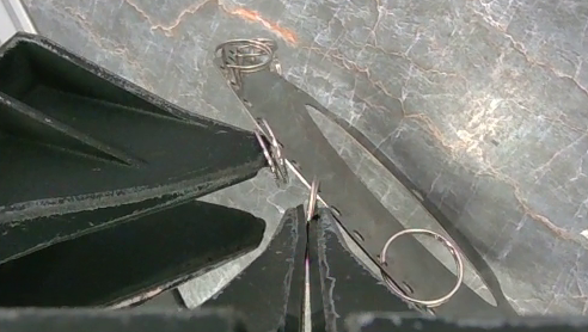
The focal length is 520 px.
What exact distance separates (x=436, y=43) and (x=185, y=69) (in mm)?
169

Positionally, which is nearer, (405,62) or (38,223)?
(38,223)

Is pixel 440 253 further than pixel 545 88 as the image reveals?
Yes

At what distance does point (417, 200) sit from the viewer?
0.25m

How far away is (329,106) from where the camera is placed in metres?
0.28

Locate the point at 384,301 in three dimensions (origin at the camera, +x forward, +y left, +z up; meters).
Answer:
(0.082, -0.014, -0.022)

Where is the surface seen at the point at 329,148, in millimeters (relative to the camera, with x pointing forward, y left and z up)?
(280, -19, 9)

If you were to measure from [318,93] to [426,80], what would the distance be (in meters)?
0.06

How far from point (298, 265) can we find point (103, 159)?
2.91 inches

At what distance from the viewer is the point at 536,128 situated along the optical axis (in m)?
0.23

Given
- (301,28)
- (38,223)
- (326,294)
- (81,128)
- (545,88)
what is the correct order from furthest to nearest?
(301,28) → (545,88) → (81,128) → (38,223) → (326,294)

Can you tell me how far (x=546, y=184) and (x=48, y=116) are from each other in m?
0.20

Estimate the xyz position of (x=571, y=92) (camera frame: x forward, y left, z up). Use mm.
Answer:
(218, -120, 32)

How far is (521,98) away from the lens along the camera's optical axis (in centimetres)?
22.9

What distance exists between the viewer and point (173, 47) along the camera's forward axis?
349 mm

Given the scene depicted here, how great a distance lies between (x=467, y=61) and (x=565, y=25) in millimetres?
44

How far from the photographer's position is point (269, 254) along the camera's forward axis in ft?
0.35

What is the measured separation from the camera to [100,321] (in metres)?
0.03

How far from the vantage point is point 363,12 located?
0.27 meters

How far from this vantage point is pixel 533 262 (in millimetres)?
224

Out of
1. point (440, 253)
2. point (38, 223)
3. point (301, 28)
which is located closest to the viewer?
point (38, 223)

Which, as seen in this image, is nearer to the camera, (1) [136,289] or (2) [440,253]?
(1) [136,289]

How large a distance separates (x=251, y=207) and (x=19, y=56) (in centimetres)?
17.5
